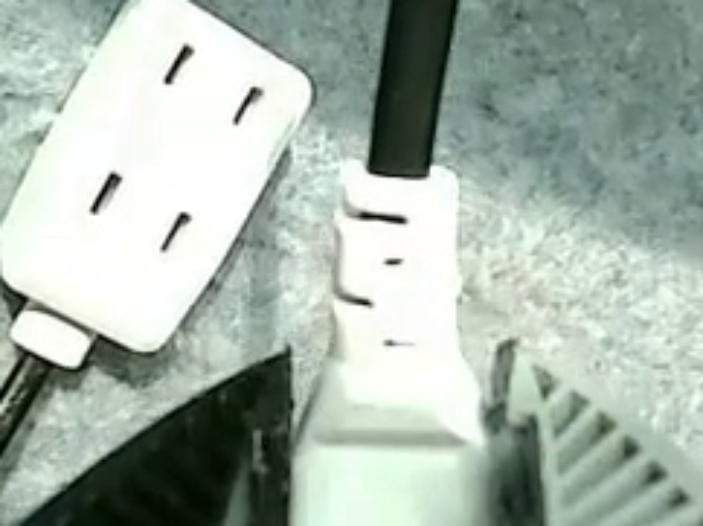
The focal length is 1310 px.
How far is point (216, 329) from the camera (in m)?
0.218
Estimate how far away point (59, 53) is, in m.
0.203
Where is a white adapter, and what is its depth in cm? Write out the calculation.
Location: (169, 138)
Opposite edges: (45, 358), (231, 26)
Apparent span = sqrt((231 - 45)**2 + (358 - 26)**2) = 381 px
Actual span ~ 5.7 cm
Depth = focal length * actual span / apparent span = 1310 * 5.7 / 381 = 19.6 cm
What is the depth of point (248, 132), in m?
0.198
